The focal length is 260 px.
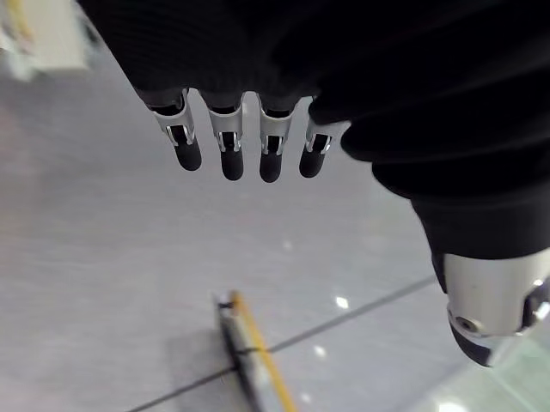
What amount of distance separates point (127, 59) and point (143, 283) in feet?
2.52

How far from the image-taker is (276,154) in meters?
0.18

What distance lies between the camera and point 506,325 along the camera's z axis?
0.15m

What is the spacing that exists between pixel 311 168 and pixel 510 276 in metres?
0.14

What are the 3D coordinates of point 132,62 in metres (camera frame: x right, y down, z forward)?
(-0.036, -0.036, 0.062)

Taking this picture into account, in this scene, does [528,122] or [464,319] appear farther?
[464,319]

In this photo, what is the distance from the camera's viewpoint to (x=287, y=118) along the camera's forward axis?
150 millimetres

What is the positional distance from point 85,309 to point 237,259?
0.40 m

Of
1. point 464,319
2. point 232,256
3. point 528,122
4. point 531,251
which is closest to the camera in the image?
point 528,122

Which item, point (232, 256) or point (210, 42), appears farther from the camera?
point (232, 256)

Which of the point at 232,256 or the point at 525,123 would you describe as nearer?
the point at 525,123

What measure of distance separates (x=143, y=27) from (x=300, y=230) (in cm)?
87.7

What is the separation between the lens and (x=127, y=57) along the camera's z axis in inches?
2.37

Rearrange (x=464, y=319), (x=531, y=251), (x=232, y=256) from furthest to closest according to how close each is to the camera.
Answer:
(x=232, y=256)
(x=464, y=319)
(x=531, y=251)

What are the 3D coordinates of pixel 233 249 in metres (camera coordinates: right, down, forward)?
(-0.152, 0.117, 0.822)

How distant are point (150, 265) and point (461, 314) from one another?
0.77 m

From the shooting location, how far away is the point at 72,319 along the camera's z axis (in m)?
0.62

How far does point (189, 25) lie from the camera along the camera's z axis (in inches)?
1.99

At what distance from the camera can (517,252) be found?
12.0 centimetres

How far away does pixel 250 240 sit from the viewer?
858 mm

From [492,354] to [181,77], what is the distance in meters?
0.23

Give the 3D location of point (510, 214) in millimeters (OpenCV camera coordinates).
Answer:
(94, 1, 105)

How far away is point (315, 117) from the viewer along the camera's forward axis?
80mm
